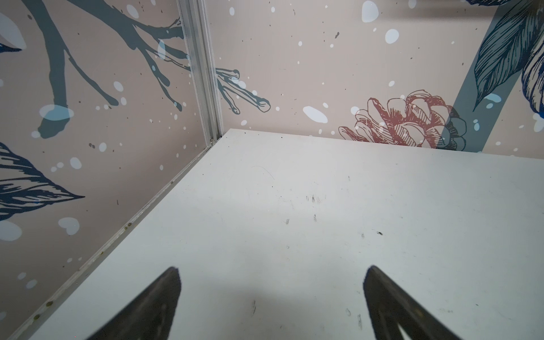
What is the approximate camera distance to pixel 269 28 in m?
0.405

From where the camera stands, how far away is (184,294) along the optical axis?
194 millimetres

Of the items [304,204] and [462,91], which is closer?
[304,204]

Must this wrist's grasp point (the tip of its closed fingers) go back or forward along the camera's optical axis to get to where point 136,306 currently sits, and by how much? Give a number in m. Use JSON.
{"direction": "back", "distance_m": 0.026}

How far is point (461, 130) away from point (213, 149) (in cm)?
54.5

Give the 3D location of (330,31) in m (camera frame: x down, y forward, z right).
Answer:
(-0.253, 0.385, 0.121)

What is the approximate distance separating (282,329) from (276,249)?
0.248 feet

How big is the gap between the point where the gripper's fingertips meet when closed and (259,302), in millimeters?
120

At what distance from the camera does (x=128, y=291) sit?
0.196 metres

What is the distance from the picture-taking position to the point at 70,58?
232mm

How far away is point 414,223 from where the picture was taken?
262 mm

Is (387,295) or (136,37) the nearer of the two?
(387,295)

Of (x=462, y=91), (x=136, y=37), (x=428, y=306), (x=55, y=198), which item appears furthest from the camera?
(x=462, y=91)

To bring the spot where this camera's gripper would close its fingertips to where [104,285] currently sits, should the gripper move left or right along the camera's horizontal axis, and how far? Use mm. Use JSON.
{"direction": "left", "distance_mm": 175}

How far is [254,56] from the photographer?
43.7cm

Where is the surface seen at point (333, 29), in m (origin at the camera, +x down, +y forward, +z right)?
(-0.255, 0.383, 0.125)

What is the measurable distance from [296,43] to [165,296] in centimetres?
45.2

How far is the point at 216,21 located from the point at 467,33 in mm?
485

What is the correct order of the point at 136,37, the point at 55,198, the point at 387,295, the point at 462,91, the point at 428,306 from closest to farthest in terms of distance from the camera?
the point at 387,295
the point at 428,306
the point at 55,198
the point at 136,37
the point at 462,91

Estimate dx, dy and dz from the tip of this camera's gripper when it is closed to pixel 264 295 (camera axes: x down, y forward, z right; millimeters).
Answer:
(71, 98, -5)

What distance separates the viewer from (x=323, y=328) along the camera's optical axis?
17.1 centimetres

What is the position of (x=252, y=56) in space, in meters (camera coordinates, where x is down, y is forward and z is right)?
(-0.235, 0.438, -0.043)

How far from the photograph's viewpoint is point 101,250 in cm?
28.6

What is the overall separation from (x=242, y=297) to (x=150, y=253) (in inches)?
4.92

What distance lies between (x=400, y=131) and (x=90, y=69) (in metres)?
0.573

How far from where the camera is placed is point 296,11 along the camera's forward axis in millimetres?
381
